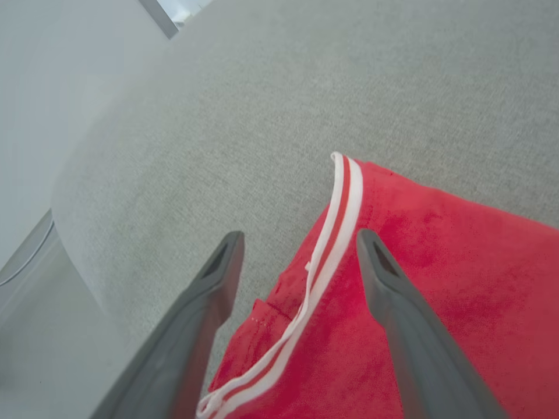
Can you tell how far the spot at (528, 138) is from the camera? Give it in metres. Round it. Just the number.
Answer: 0.15
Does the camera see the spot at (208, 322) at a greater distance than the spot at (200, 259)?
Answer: No.
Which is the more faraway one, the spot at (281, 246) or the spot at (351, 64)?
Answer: spot at (351, 64)
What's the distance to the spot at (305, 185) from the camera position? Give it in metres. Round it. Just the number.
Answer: 0.20
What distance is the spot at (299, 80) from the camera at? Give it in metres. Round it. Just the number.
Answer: 0.26
